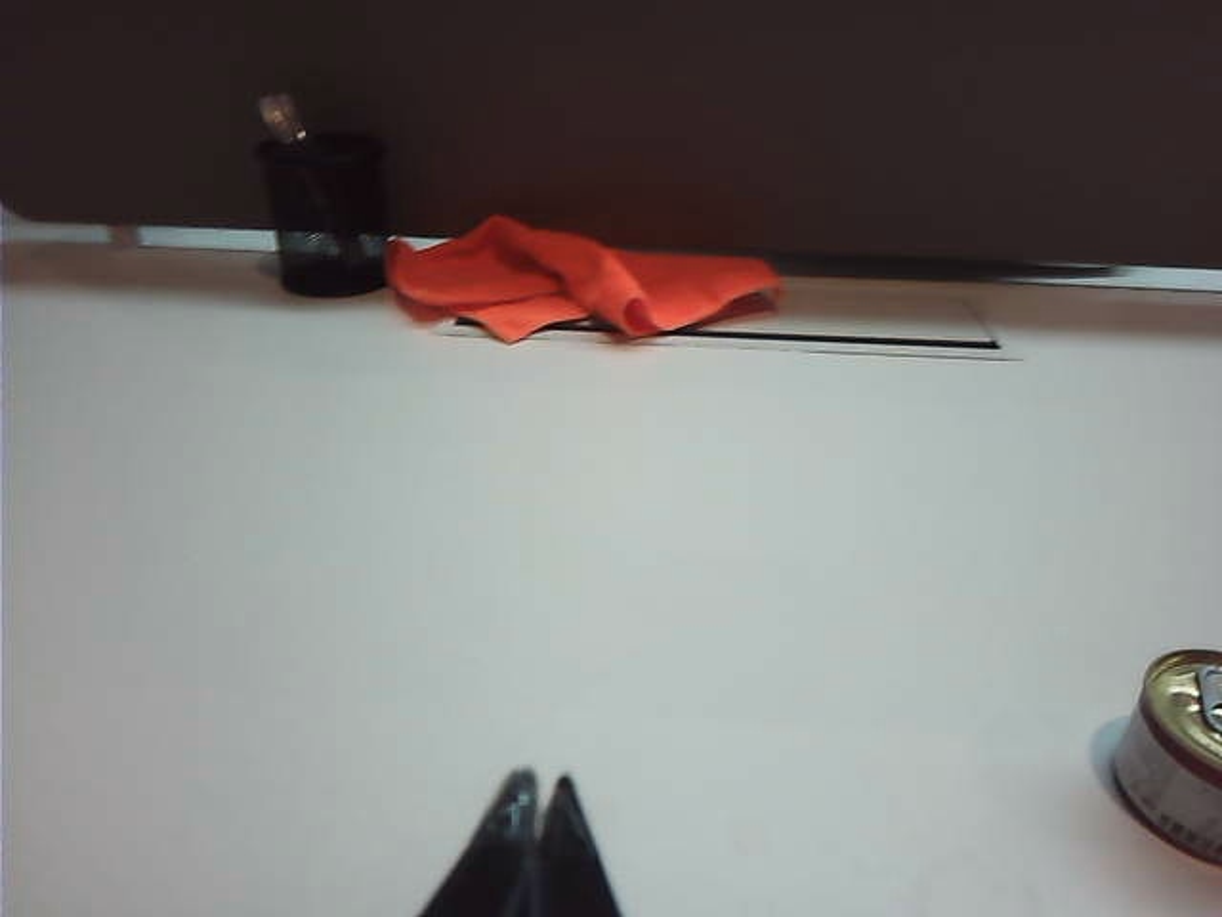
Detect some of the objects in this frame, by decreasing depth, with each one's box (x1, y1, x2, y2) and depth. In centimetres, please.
- red cloth: [386, 216, 779, 342]; 65.6 cm
- black pen holder: [256, 134, 388, 296]; 62.8 cm
- small tin can: [1113, 650, 1222, 864]; 25.7 cm

